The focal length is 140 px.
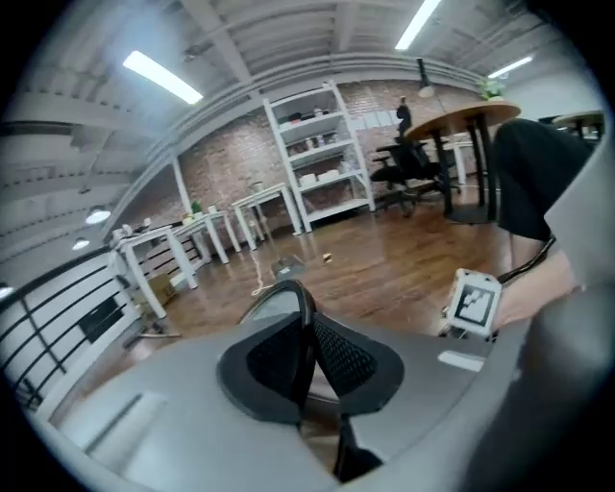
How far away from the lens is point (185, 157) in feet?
7.100

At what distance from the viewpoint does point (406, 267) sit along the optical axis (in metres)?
0.614

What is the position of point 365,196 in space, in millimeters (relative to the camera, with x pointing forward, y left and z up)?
(2369, -1041, 808)

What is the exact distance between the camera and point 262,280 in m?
1.020

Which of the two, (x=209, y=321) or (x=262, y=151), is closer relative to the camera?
(x=209, y=321)

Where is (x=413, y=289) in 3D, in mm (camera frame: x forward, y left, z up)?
(479, -424, -188)

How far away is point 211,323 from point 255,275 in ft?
1.710

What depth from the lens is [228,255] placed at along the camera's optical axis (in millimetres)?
2384

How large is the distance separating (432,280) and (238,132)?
320.0 cm

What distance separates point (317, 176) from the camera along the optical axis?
2327 mm

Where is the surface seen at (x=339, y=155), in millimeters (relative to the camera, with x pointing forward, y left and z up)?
(2188, -562, 1474)

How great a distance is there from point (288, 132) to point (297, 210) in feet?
4.143

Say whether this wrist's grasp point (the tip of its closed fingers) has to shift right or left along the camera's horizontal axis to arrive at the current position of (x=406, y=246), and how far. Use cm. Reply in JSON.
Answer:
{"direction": "right", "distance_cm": 61.0}

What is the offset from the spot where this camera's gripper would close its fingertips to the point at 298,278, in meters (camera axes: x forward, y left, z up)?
(0.785, 0.059, -0.173)

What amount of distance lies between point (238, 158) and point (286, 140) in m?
0.942

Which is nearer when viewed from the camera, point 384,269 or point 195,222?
point 384,269

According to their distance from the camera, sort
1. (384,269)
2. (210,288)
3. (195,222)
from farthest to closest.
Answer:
1. (195,222)
2. (210,288)
3. (384,269)

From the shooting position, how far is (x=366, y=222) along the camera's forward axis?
59.64 inches

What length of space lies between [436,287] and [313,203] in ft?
7.364

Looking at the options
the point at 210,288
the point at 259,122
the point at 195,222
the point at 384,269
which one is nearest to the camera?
the point at 384,269

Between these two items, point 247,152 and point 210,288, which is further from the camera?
point 247,152

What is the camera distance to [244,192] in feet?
7.926

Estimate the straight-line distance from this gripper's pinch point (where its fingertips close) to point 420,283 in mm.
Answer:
606

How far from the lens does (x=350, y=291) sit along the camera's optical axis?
0.624 meters

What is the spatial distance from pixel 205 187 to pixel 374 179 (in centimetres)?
288.6

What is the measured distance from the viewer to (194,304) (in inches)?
38.81

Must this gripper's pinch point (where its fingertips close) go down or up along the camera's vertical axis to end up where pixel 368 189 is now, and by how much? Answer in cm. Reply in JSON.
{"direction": "up", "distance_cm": 76.6}
